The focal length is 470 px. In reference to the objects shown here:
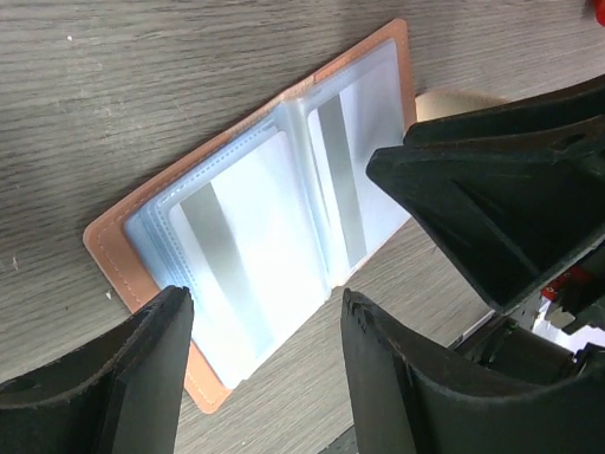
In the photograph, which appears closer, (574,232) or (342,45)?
(574,232)

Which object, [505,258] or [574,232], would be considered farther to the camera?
[505,258]

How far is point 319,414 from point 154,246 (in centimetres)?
17.4

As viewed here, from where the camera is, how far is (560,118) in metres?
0.176

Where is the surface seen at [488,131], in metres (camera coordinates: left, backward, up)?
(-0.075, -0.194, 0.039)

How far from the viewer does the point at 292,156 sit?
0.177 metres

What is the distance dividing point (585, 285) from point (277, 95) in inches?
5.02

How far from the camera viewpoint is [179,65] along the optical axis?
0.458 ft

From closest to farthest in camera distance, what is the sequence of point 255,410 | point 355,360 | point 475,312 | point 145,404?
point 145,404
point 355,360
point 255,410
point 475,312

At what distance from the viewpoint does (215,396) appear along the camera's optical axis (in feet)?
0.627

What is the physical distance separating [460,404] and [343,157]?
0.147 meters

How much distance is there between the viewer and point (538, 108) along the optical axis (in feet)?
0.589

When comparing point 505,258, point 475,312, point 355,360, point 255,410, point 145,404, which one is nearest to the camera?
point 145,404

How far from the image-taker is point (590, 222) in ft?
0.488

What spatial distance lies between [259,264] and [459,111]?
0.126m

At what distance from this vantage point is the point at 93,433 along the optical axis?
6.6cm

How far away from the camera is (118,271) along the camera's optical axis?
14.7cm

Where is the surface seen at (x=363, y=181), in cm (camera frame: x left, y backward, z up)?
(-2.7, -21.3, 2.0)

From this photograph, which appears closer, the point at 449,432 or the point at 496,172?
the point at 449,432

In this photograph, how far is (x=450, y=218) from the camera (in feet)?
0.608

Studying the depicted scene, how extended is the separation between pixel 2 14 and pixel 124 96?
0.035m

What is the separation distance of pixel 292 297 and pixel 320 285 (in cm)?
1.7

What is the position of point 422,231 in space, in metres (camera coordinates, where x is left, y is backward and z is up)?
(-0.072, -0.286, -0.003)
